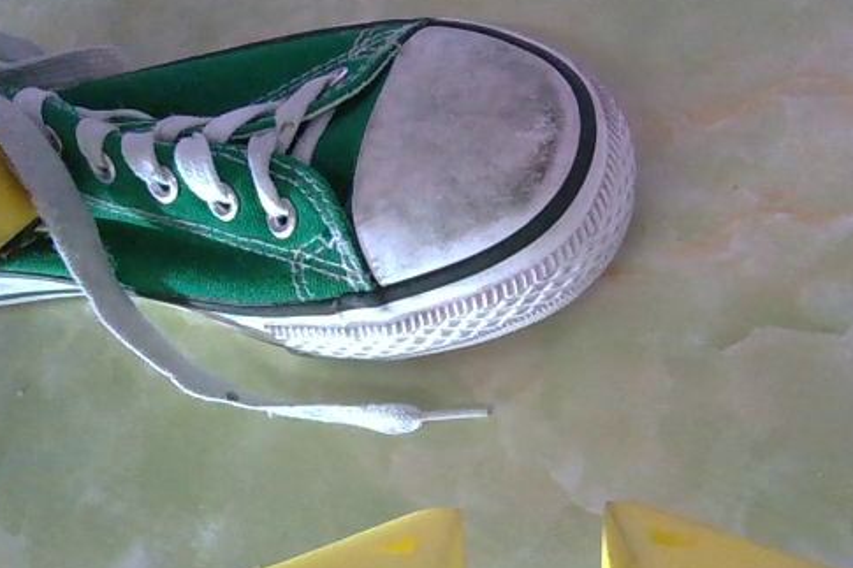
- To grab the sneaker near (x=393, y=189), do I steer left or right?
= left
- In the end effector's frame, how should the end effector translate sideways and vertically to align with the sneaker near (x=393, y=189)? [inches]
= left: 1.2 and up: 1.0
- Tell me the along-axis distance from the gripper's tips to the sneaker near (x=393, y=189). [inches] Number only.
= 2.9
